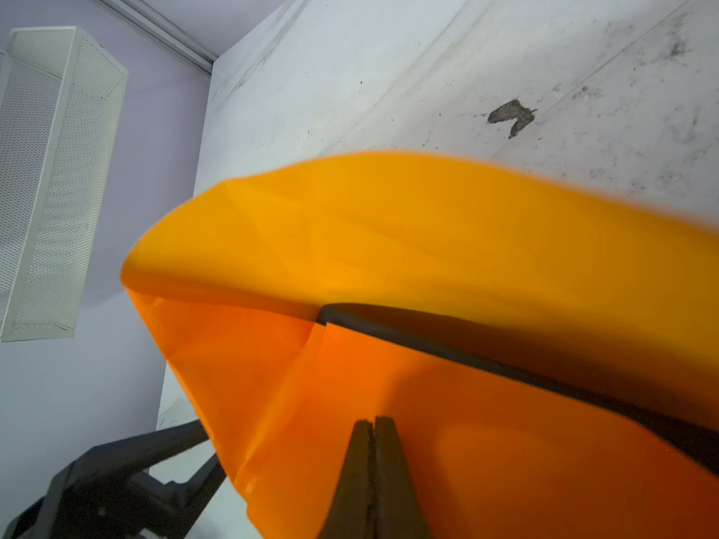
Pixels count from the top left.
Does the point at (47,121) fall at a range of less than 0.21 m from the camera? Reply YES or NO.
NO
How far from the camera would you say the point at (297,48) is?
about 0.403 m
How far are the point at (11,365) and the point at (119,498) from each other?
about 0.431 m
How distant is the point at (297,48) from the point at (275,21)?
about 0.095 m
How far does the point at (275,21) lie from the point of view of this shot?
about 0.450 m
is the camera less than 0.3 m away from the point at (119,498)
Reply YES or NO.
YES
